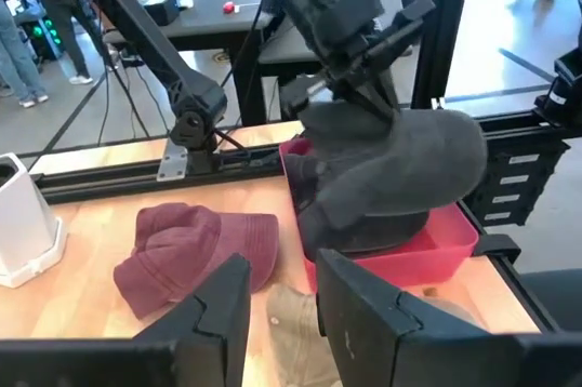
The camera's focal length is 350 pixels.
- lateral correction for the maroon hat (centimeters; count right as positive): -8.3
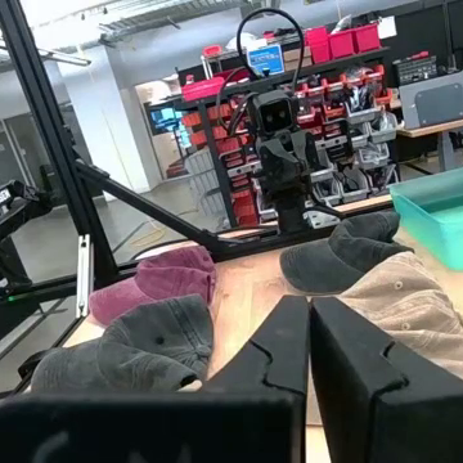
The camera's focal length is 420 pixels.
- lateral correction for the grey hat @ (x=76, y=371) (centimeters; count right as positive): -21.2
